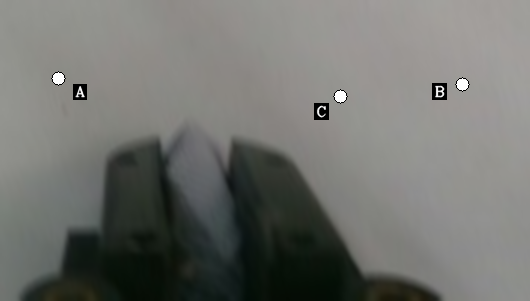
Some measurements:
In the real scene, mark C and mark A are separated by 2 inches, point to point.
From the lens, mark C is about 5 inches away.
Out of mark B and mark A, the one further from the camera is mark B.
